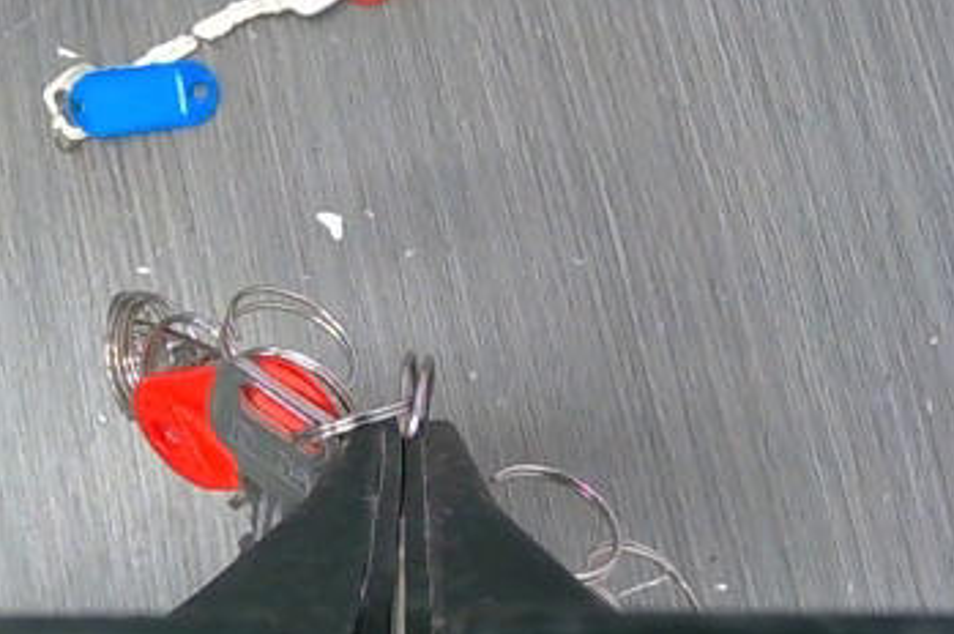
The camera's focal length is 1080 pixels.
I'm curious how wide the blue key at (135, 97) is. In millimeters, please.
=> 23mm
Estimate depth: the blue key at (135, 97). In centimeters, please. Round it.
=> 35cm
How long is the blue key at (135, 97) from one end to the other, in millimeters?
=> 54mm
